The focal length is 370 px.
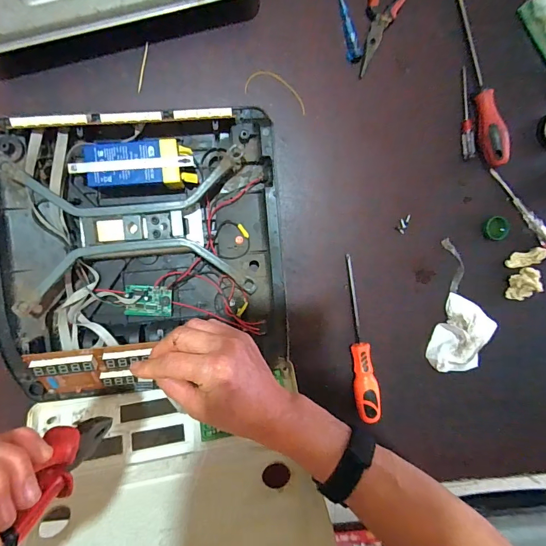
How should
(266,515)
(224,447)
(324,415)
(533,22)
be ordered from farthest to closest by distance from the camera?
1. (533,22)
2. (224,447)
3. (266,515)
4. (324,415)

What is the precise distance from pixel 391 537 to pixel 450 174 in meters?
0.440

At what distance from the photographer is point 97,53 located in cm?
45.9

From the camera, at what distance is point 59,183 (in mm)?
417

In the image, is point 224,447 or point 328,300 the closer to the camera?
point 224,447

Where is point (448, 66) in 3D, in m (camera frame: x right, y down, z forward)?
(0.242, -0.284, 0.510)

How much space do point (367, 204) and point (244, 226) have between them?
17.8 centimetres

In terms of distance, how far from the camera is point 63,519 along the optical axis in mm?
394

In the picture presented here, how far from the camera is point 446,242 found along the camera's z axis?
1.693 ft

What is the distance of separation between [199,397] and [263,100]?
1.221ft

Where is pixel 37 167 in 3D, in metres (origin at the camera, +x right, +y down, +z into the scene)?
(-0.271, -0.122, 0.427)

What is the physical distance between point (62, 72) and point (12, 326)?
311 mm

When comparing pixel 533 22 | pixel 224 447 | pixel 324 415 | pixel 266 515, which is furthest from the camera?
pixel 533 22

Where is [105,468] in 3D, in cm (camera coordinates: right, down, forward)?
(-19.9, 23.2, 44.0)

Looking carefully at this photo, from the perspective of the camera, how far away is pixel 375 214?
0.511 m

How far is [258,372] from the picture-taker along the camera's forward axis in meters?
0.337

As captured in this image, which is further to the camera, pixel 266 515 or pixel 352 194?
pixel 352 194

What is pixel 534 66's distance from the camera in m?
0.511

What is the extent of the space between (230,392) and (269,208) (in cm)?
21.7

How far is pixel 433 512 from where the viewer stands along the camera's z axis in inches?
11.45

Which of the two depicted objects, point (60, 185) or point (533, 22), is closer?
point (60, 185)

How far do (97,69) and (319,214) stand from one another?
1.096 feet

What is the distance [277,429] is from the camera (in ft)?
1.048
